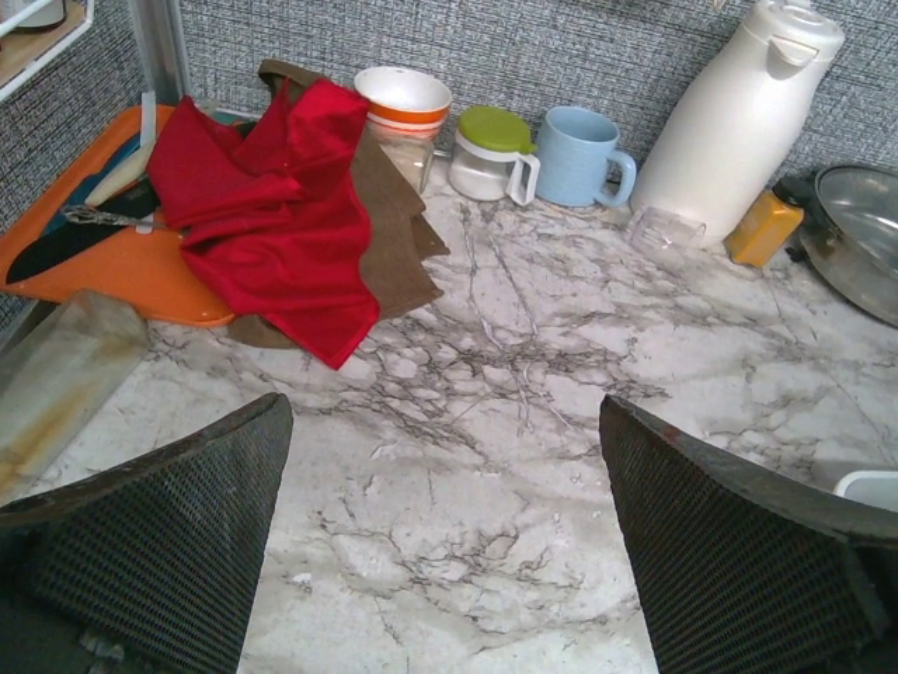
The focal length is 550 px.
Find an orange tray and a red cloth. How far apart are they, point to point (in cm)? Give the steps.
Orange tray: at (135, 267), depth: about 49.0 cm
Red cloth: at (278, 238), depth: about 47.2 cm
Offset in the image plane: about 13.7 cm
Depth offset = 49.0 - 47.2 = 1.8 cm
Distance = sqrt(offset in the image plane^2 + depth offset^2) = sqrt(13.7^2 + 1.8^2) = 13.8 cm
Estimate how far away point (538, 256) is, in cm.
61.5
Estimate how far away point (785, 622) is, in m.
0.067
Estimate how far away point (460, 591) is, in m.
0.372
